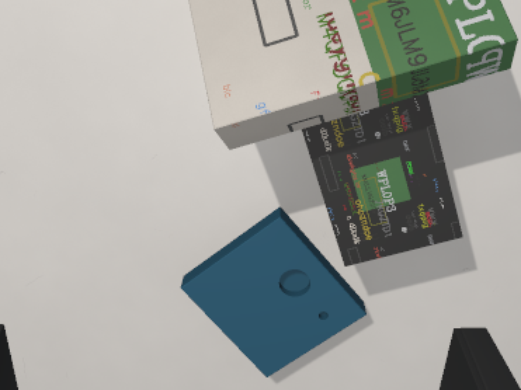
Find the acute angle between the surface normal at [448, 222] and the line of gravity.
Roughly 0°
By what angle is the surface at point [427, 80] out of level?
Roughly 47°
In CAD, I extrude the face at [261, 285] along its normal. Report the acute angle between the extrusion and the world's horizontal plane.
Roughly 90°
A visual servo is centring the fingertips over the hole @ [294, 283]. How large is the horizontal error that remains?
Roughly 13 cm
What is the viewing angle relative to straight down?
Roughly 24°
